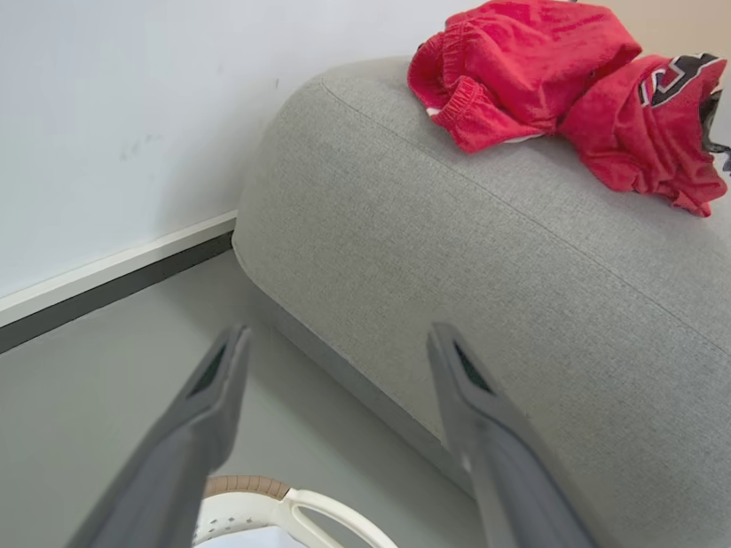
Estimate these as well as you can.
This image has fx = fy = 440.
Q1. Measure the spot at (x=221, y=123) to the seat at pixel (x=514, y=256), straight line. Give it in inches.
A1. 14.5

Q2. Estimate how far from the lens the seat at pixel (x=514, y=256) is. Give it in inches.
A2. 13.6

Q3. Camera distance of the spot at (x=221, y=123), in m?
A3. 0.511

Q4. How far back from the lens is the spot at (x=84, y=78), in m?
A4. 0.345

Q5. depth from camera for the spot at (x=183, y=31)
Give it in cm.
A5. 39.8

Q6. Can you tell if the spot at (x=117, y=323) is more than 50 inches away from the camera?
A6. No

